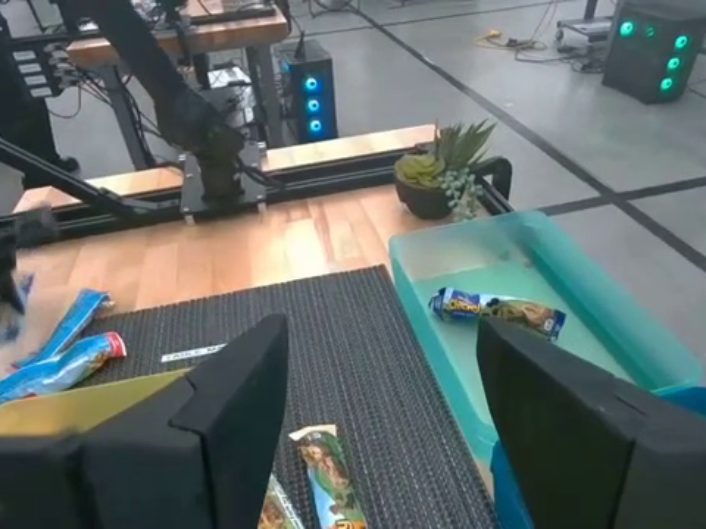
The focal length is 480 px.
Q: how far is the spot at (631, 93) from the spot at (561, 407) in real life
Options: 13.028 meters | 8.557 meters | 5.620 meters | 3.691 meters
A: 3.691 meters
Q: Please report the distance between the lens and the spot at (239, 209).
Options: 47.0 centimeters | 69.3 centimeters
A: 69.3 centimeters
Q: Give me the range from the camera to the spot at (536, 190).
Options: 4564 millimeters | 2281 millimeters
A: 2281 millimeters
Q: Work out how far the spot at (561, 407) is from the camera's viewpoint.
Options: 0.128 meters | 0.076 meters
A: 0.076 meters
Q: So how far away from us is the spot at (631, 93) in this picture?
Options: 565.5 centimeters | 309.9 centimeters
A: 309.9 centimeters
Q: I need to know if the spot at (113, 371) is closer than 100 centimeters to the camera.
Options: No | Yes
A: Yes
